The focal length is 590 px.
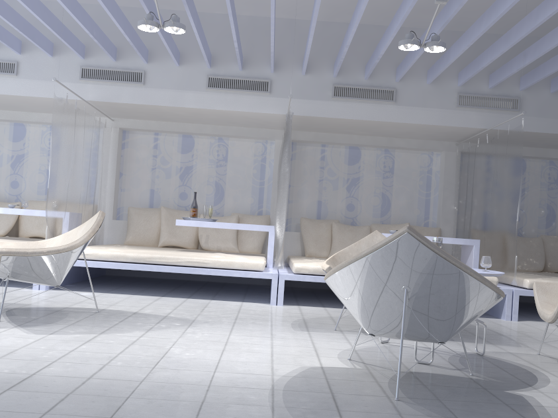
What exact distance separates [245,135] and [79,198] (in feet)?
7.39

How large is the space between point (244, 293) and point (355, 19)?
3.06 metres

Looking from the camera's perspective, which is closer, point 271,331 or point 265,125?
point 271,331

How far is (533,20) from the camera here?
472 centimetres

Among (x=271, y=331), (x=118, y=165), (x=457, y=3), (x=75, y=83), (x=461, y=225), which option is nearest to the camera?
(x=271, y=331)

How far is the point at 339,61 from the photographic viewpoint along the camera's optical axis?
19.6 ft

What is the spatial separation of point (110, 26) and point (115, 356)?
15.3ft

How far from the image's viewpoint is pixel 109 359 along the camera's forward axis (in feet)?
9.52

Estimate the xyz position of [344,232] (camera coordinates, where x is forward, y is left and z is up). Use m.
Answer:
(7.36, -0.82, -0.30)

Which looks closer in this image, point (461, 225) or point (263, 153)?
point (461, 225)

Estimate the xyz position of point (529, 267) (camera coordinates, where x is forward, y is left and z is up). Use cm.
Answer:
(724, -311, -73)

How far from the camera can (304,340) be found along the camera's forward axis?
12.3 feet

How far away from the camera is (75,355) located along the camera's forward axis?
9.64 ft

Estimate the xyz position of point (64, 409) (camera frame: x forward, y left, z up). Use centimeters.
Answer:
(209, 77, -72)

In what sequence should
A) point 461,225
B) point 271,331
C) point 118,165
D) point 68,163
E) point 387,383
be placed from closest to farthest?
point 387,383, point 271,331, point 68,163, point 461,225, point 118,165

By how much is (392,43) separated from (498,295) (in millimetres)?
4499

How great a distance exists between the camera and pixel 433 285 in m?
2.63

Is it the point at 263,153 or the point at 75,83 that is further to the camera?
the point at 263,153

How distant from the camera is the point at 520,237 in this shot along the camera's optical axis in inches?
294

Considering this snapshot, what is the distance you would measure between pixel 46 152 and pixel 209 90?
261 cm

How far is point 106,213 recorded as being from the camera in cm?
749

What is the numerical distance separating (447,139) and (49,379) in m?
6.10

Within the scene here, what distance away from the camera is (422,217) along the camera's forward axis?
7739 millimetres
